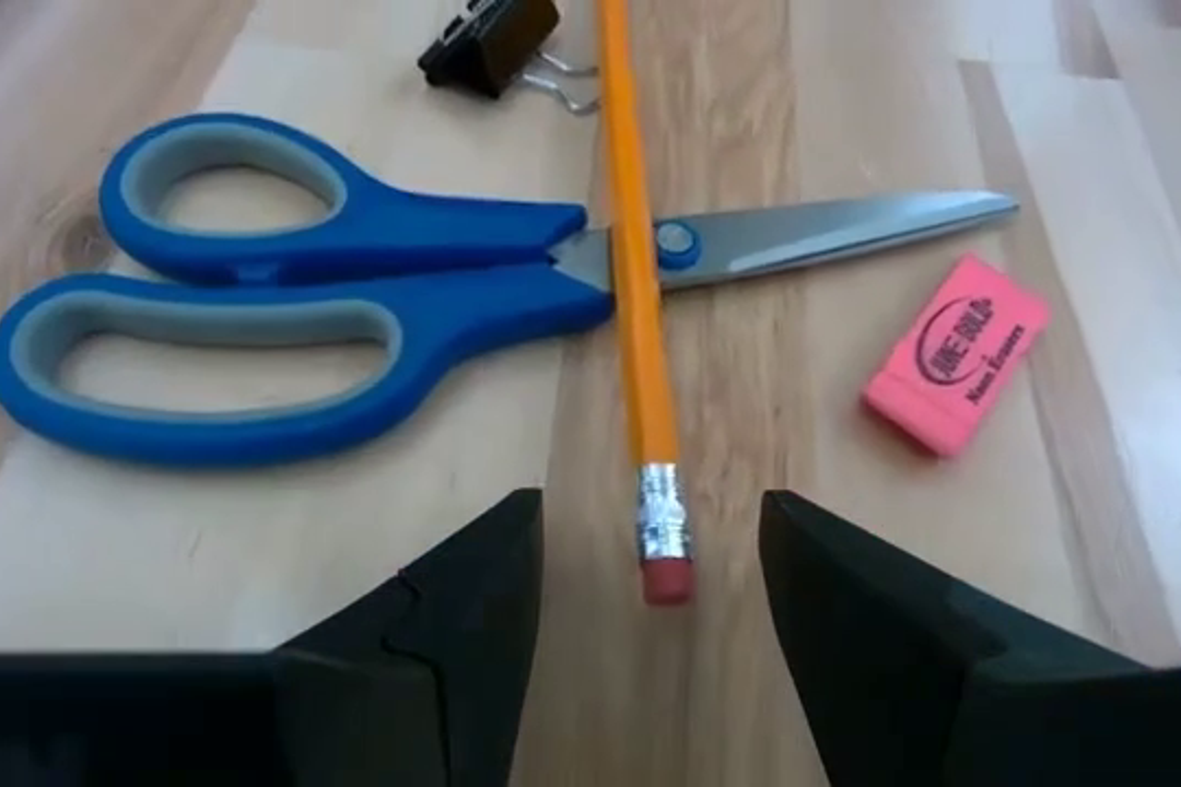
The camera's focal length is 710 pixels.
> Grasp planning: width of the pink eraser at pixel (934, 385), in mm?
About 19 mm, judging by the image.
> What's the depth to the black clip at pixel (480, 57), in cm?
It's 15 cm away.
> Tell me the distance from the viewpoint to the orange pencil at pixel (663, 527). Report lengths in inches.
Somewhere near 4 in.
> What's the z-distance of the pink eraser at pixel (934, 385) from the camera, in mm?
About 126 mm from the camera.
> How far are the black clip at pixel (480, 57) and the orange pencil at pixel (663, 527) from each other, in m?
About 0.11 m apart.
